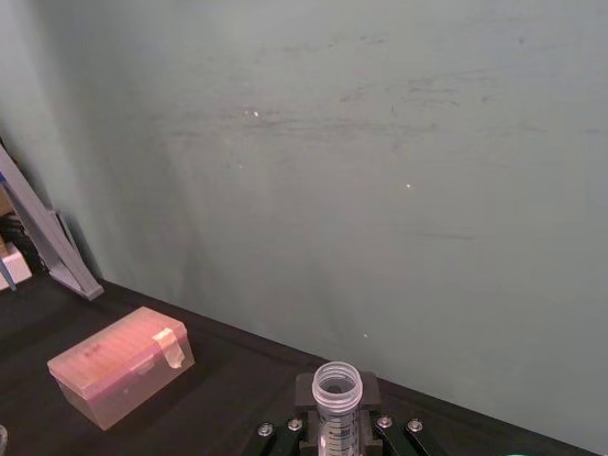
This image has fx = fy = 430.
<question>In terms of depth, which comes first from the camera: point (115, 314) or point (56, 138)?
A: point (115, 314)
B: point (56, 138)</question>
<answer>A</answer>
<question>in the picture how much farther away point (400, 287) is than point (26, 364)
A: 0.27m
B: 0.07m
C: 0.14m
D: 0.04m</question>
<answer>A</answer>
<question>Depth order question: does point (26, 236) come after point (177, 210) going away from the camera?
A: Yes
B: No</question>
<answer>A</answer>
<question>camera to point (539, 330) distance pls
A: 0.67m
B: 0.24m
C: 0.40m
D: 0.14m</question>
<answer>A</answer>
